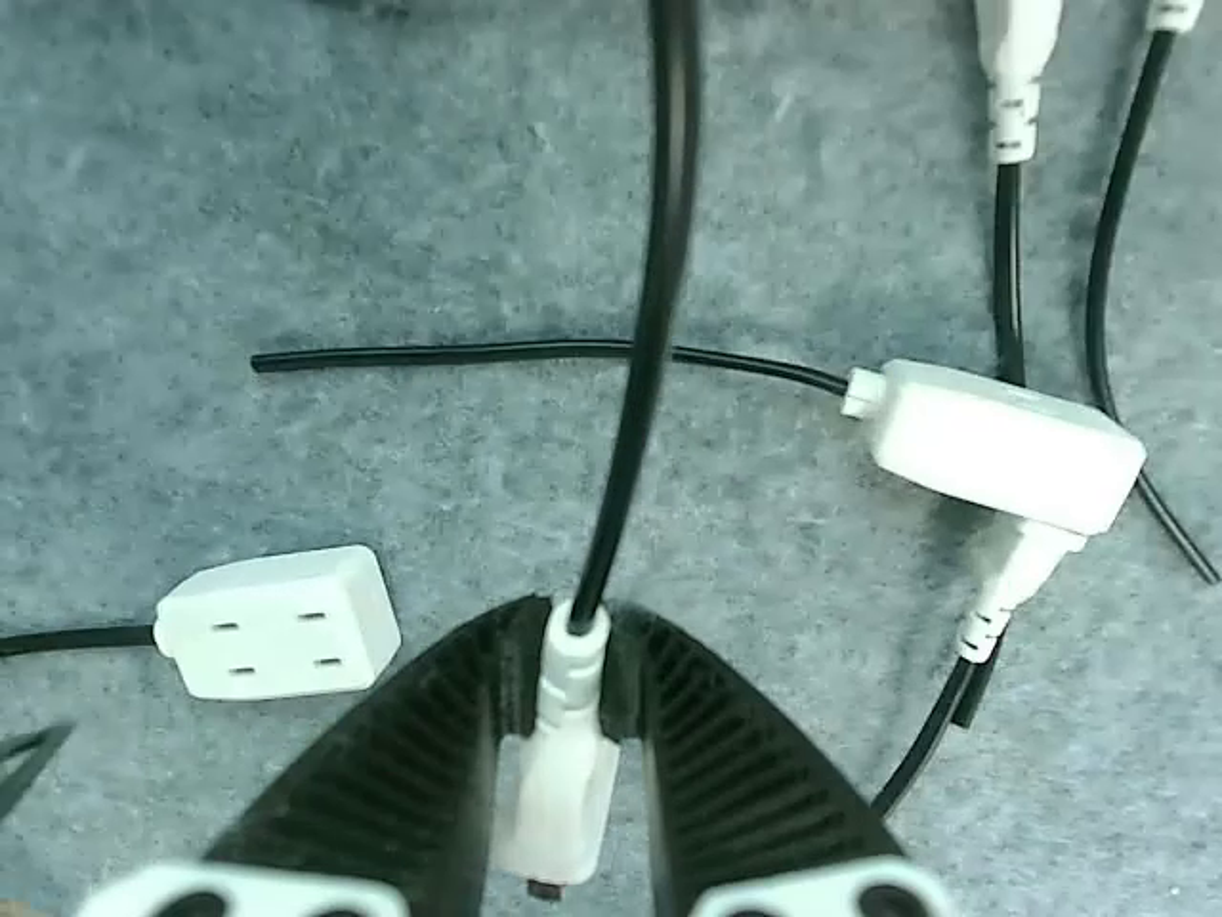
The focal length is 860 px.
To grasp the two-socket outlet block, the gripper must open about 3 cm.
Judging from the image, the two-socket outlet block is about 5 cm long.
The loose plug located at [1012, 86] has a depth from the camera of 16 cm.
